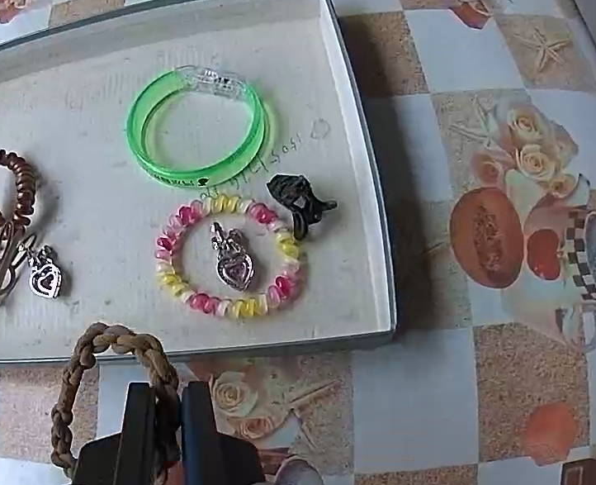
Prompt: Find the difference in distance from the camera, pixel column 167, row 8 versus pixel column 117, row 377.
(A) 2 inches
(B) 5 inches
(C) 3 inches
Response: A

Prompt: What's the distance to pixel column 433, row 246 from the camera position?
(A) 5 inches
(B) 10 inches
Response: B

Prompt: For this image, determine the depth of pixel column 217, row 203.
(A) 42 inches
(B) 10 inches
(C) 84 inches
(D) 21 inches
Response: B

Prompt: For this image, determine the depth of pixel column 21, row 257.
(A) 10 inches
(B) 4 inches
(C) 7 inches
Response: A

Prompt: Estimate the distance between the camera and pixel column 276, row 279.
(A) 10 inches
(B) 5 inches
Response: A

Prompt: dist pixel column 21, row 257 to pixel column 433, row 246?
(A) 22 inches
(B) 9 inches
(C) 6 inches
(D) 14 inches
Response: B

